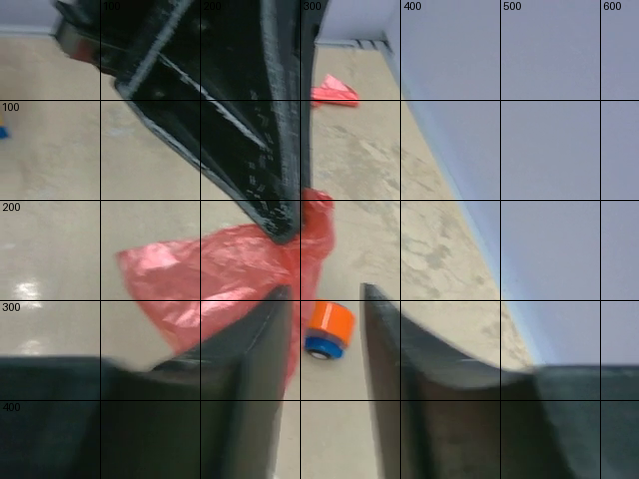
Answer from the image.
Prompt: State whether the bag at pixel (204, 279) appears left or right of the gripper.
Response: left

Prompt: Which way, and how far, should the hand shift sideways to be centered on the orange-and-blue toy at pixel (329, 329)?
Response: right 0.4 cm

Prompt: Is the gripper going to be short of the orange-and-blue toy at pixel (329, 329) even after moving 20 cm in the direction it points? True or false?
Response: false

